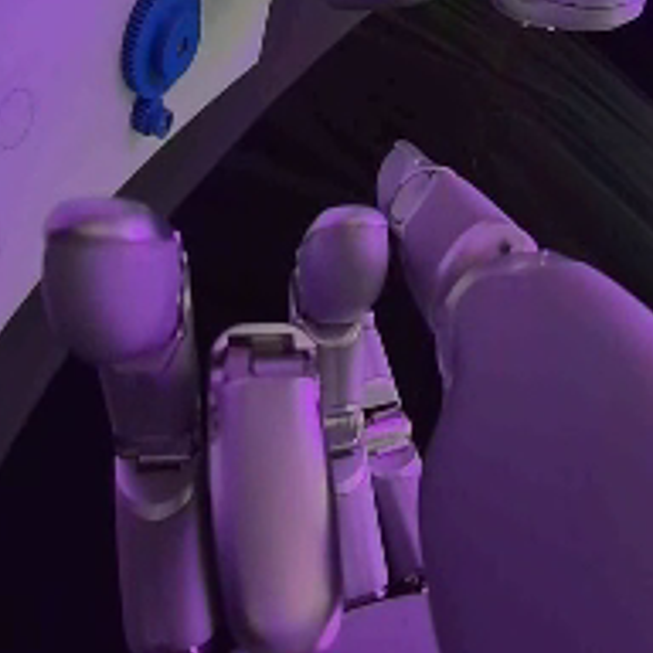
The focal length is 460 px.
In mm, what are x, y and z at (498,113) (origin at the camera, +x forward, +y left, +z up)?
(1436, -567, 596)

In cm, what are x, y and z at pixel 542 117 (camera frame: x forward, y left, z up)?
(154.2, -79.5, 65.4)

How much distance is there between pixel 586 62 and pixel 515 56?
2.344ft

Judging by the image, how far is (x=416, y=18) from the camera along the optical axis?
1611 millimetres

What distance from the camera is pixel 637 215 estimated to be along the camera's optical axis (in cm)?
143.1

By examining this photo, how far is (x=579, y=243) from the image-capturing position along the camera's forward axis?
1.207m

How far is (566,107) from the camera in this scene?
5.463ft

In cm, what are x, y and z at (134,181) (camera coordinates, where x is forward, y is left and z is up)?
(32.2, 14.2, 8.1)

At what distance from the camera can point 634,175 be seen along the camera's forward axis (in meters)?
1.589

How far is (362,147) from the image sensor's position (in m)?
1.132

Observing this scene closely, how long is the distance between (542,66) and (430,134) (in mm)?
1008

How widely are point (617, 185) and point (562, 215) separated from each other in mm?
479

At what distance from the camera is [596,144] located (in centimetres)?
159.7

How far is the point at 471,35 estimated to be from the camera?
170.3 cm

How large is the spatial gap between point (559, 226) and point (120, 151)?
126.0 centimetres

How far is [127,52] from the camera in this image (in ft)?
0.756
